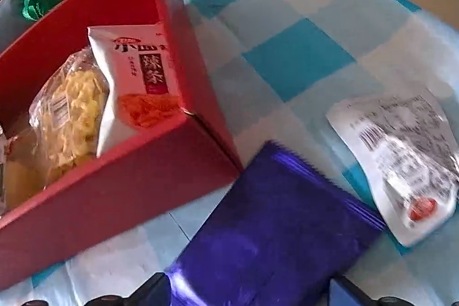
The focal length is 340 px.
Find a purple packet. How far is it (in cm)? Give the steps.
Position in the image: (266, 254)
Edges: (211, 213), (319, 298)
Size in pixels = √((319 − 211)² + (298 − 213)²) = 137 px
Physical size ≈ 5.9 cm
Depth = focal length × physical size / size in pixels = 340 × 5.9 / 137 = 14.6 cm
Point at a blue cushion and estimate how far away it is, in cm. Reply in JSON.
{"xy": [6, 16], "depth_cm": 27.0}
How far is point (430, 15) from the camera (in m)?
0.174
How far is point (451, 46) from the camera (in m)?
0.166
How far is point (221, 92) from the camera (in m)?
0.212
